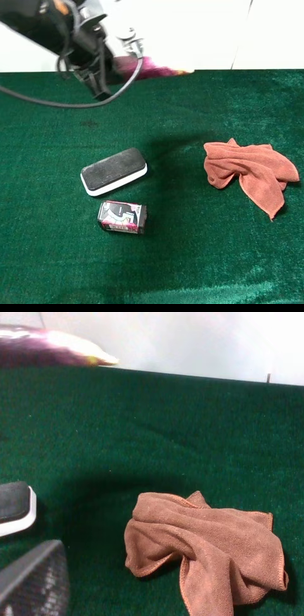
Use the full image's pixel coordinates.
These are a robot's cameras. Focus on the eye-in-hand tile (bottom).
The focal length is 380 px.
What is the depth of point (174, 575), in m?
0.43
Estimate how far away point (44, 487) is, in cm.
53.0
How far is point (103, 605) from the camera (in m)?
0.41
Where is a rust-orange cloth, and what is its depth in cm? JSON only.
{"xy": [206, 549], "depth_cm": 40.5}
